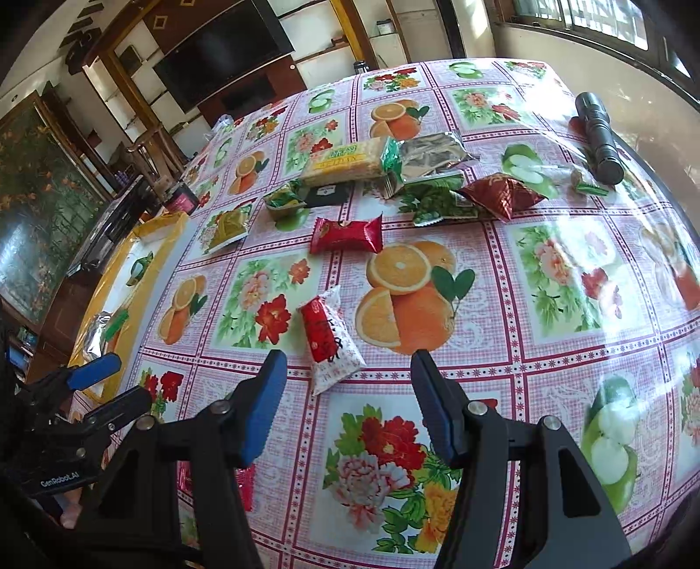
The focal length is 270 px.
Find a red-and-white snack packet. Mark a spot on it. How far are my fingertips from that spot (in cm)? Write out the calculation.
Where the fingertips would meet: pixel (349, 363), depth ≈ 12.9 cm
Red-and-white snack packet: pixel (336, 356), depth ≈ 15.2 cm
Forward = object depth - fingertip depth = 15.2 - 12.9 = 2.3 cm
Right of the fingertips ≈ -0.7 cm
Down from the fingertips ≈ 0.2 cm
Total distance = √(forward² + right² + down²) = √(2.3² + (-0.7)² + 0.2²) = 2.4 cm
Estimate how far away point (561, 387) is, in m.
0.105
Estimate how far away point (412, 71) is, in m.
0.324
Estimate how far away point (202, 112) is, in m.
1.941
